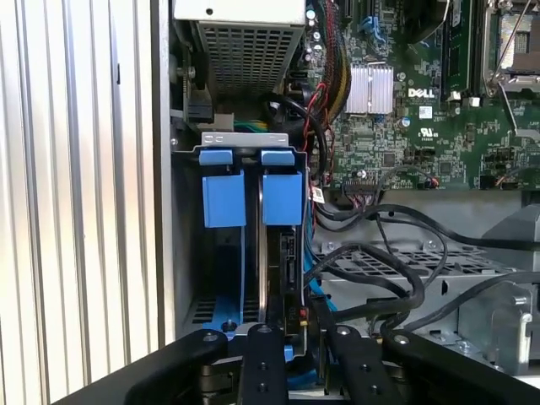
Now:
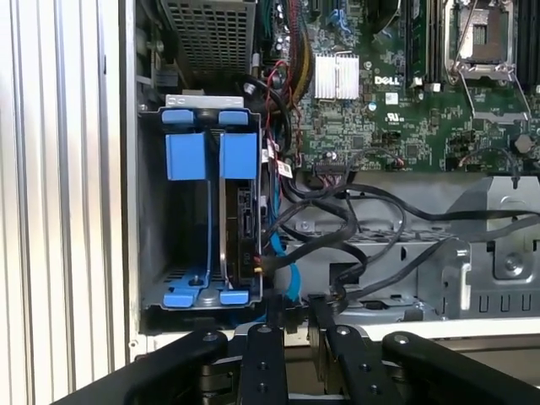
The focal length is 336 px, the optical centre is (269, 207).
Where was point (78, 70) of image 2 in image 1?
[90, 81]
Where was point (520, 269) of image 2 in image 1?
out of view
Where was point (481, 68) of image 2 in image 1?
[522, 80]
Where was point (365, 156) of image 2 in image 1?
[396, 174]
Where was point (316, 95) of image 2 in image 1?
[347, 110]
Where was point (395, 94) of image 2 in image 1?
[429, 108]
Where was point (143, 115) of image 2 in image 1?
[176, 153]
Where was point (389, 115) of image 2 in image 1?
[422, 130]
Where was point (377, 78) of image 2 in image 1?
[411, 91]
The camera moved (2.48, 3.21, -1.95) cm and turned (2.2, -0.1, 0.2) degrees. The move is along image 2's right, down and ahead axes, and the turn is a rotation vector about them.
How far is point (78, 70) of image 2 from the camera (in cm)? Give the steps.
Match in image 1: (90, 81)
Lens distortion: small
Without the rotation = (90, 81) rotated by (-2.2, 0.1, -0.2) degrees = (93, 96)
Disparity in y = 96 - 70 = 26 px
Pixels from centre = 96 - 207 = -111 px
Depth = (focal length * move down - pixels from centre * move ahead) / disparity = (336 * 3.21 - (-111) * (-1.95)) / 26 = (1078.56 - 216.45) / 26 = 862.11 / 26 = 33.2 cm
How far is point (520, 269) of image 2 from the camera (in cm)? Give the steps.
Match in image 1: out of view, so can't triangulate
Depth by eye ~ 27.4 cm
